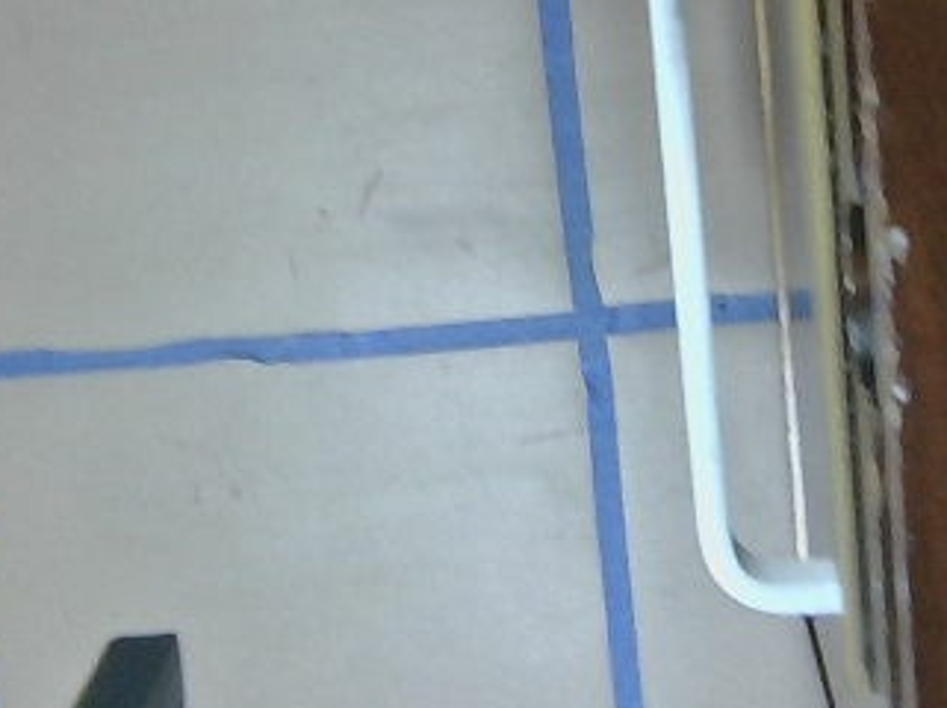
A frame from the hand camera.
how far is the white handle away from the gripper tips
(Unit: cm) Reply in plain English.
Distance from the claw tips to the white handle is estimated at 18.5 centimetres.
